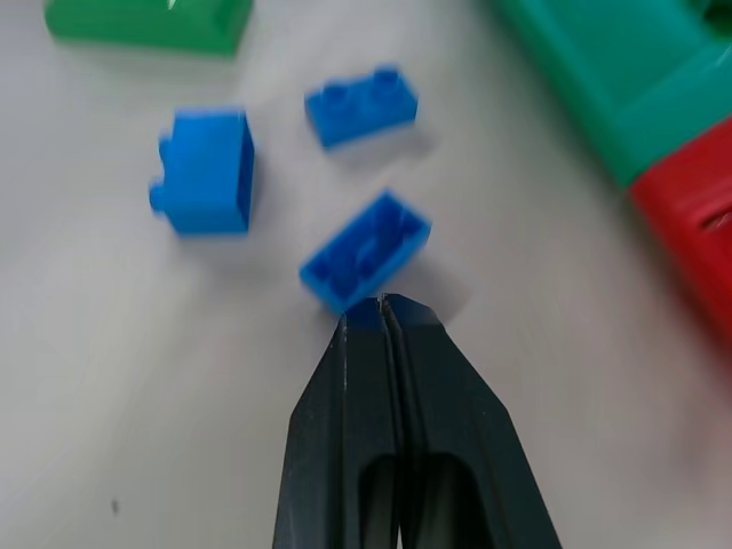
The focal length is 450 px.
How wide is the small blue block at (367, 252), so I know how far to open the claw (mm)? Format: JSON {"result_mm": 16}
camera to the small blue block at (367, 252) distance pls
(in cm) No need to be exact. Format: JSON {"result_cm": 11}
